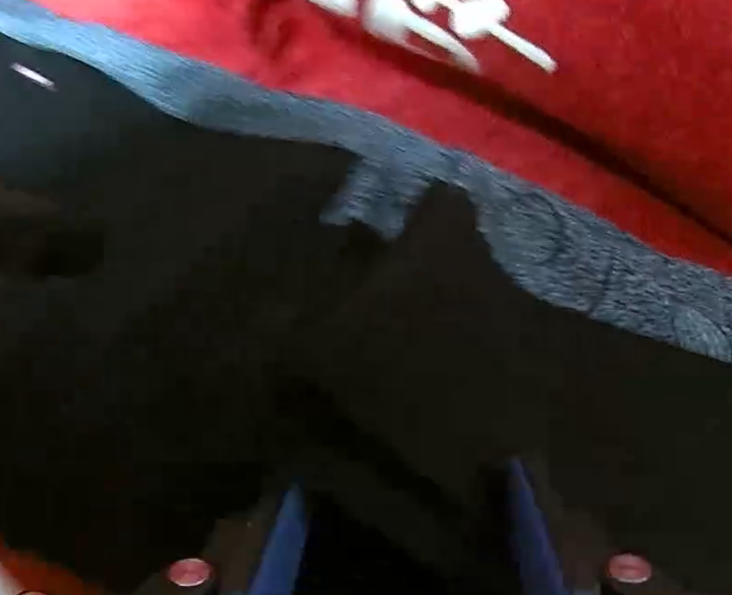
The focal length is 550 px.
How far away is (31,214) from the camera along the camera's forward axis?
3.70 inches

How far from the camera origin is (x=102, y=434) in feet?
0.522

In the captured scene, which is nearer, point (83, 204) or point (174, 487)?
point (174, 487)

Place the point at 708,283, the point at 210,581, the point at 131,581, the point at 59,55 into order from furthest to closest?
1. the point at 59,55
2. the point at 708,283
3. the point at 131,581
4. the point at 210,581

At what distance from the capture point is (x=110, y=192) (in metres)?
0.217

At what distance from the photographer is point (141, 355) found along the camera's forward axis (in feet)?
0.568

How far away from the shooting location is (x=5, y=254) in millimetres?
90

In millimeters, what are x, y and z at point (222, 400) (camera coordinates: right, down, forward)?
(-44, 31, 165)

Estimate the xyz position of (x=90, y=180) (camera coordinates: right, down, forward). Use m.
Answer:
(-0.122, -0.052, 0.219)

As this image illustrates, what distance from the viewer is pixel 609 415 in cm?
17.3

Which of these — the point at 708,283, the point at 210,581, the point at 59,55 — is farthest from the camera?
the point at 59,55

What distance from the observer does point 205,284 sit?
0.621 ft

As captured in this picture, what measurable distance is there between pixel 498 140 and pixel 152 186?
7.03 inches

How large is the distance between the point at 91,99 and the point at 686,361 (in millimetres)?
299

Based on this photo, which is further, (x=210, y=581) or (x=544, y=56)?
(x=544, y=56)

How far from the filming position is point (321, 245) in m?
0.202

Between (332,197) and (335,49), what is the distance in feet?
0.515

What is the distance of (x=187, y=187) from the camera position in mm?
220

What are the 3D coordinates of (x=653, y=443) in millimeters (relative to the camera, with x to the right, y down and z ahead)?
(99, 50, 169)

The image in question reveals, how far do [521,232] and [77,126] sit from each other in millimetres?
212

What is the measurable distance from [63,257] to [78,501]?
0.088 meters

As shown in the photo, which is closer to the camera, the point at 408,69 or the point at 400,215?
the point at 400,215

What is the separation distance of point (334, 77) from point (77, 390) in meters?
0.232
